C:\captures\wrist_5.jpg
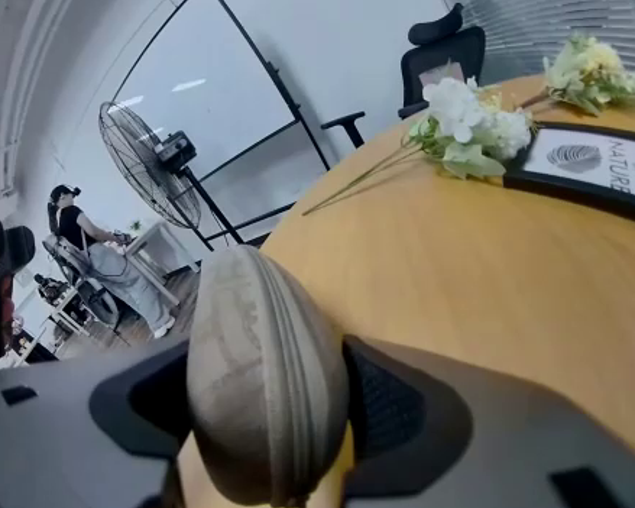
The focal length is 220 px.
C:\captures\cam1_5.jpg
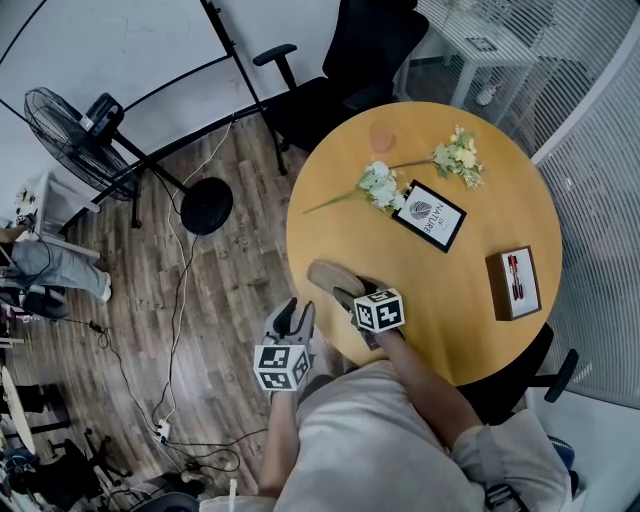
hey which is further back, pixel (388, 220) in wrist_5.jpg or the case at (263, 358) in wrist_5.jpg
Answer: pixel (388, 220) in wrist_5.jpg
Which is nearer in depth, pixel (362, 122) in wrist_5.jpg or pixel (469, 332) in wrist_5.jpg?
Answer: pixel (469, 332) in wrist_5.jpg
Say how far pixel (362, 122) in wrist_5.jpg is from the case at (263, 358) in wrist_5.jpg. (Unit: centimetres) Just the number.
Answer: 148.6
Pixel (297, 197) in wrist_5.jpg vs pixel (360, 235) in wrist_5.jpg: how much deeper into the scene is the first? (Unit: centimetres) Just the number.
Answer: 142.8
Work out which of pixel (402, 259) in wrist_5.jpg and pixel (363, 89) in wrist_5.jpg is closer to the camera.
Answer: pixel (402, 259) in wrist_5.jpg
